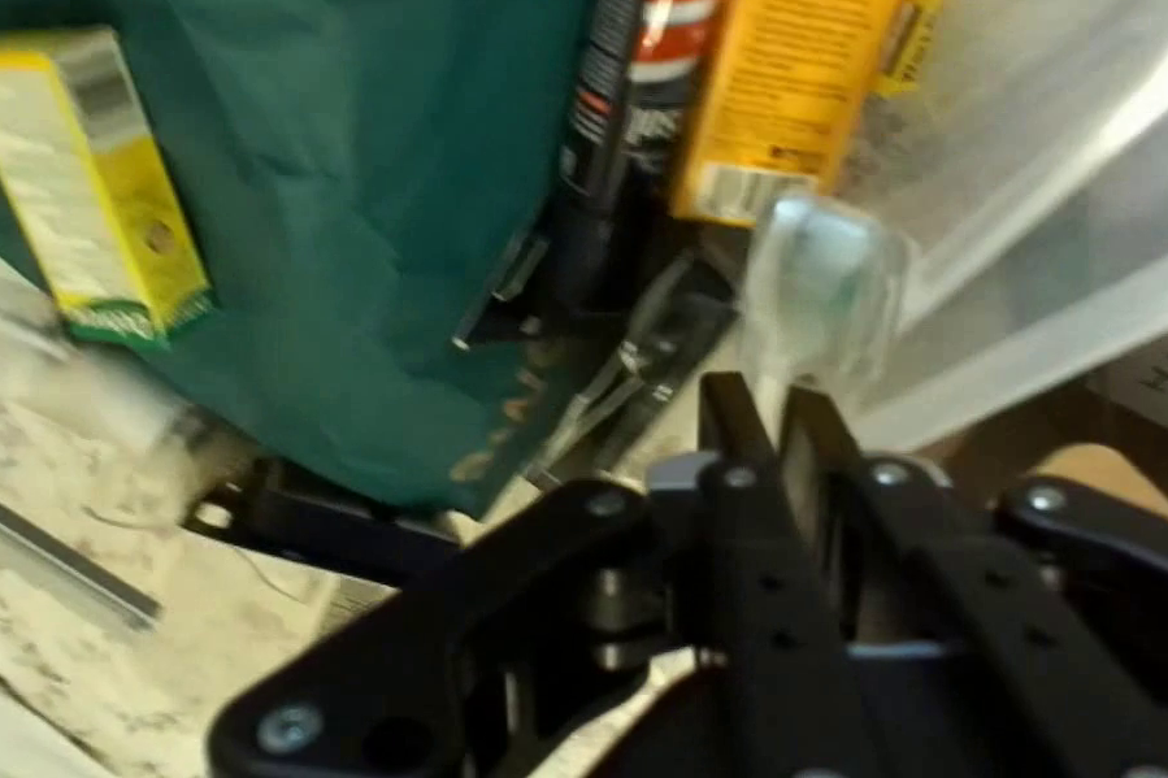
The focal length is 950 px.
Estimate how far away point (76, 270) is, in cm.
32.3
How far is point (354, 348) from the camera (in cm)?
31.1
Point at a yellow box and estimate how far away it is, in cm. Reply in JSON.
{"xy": [44, 81], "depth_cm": 28.9}
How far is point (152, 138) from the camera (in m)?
0.307
